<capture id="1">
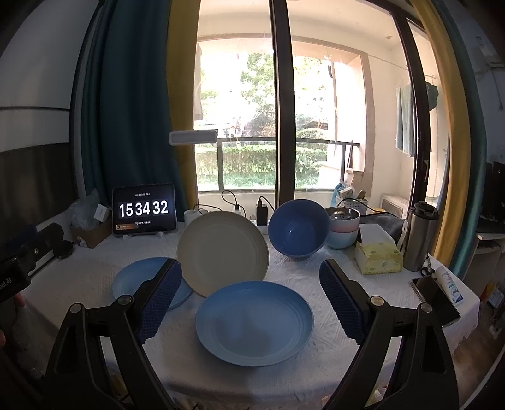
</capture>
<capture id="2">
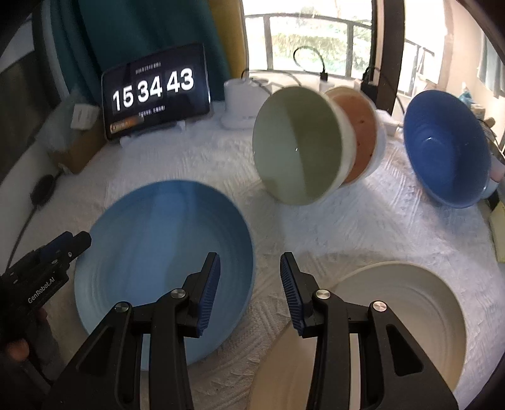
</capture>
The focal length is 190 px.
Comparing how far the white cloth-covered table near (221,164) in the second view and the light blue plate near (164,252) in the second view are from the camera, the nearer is the light blue plate.
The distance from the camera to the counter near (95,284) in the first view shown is 333 mm.
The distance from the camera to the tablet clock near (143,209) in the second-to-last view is 615 mm.
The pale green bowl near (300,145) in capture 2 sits 227 mm from the camera.
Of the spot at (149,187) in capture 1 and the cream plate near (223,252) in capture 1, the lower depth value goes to the cream plate near (223,252) in capture 1.
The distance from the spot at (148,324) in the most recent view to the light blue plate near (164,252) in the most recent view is 120 mm.
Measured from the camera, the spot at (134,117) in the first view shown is 571 mm away.
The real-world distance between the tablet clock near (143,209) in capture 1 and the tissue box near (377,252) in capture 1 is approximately 723 mm.
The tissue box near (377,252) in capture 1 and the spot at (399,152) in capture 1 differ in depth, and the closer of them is the tissue box near (377,252) in capture 1.
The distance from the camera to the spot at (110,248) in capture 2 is 176 mm.
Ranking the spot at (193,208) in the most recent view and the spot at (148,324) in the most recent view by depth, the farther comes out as the spot at (193,208) in the most recent view.
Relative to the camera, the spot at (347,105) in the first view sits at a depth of 1993 mm.
